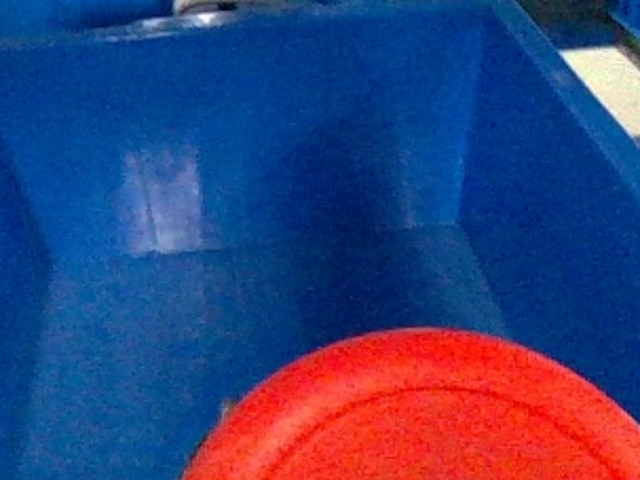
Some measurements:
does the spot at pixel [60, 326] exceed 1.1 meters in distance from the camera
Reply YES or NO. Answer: NO
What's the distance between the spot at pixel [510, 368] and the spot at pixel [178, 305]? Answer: around 0.533 meters
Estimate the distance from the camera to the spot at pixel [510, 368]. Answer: around 0.065 meters
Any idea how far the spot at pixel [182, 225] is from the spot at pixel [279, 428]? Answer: around 0.559 meters
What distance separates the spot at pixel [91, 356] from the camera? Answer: around 0.548 meters
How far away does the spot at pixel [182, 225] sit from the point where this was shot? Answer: around 0.614 meters
